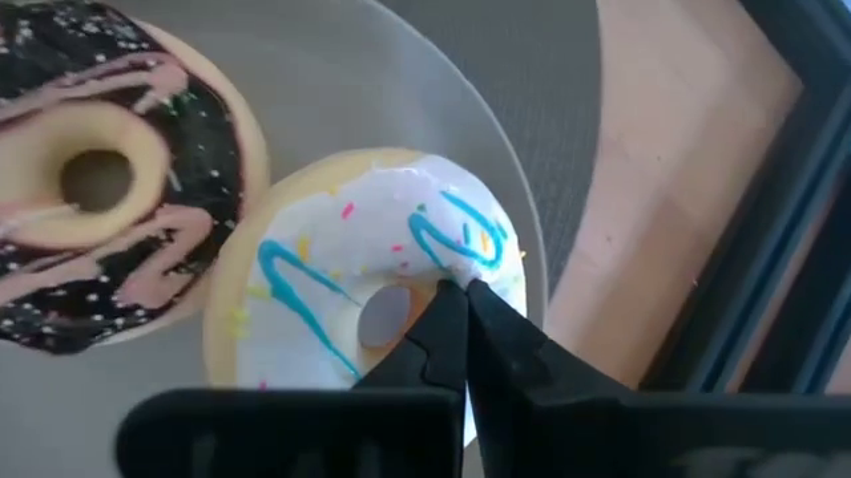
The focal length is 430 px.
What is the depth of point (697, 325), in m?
0.197
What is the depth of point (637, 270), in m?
0.193
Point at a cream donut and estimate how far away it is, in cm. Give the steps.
Position in the image: (382, 218)
Edge pixels: (203, 328), (499, 205)
Apparent size = √((499 − 203)² + (328 − 205)²) = 321 px
Real size ≈ 8.1 cm
Distance from the camera = focal length × real size / apparent size = 430 × 8.1 / 321 = 10.9 cm
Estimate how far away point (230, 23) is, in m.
0.122
